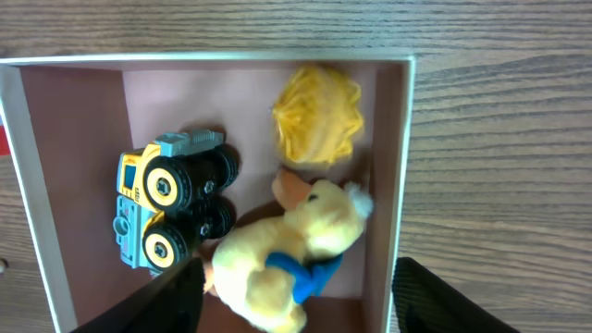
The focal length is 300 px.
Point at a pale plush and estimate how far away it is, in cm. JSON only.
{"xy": [317, 229], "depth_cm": 18.7}
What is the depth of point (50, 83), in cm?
16.7
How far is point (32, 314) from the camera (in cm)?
30.2
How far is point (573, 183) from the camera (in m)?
0.212
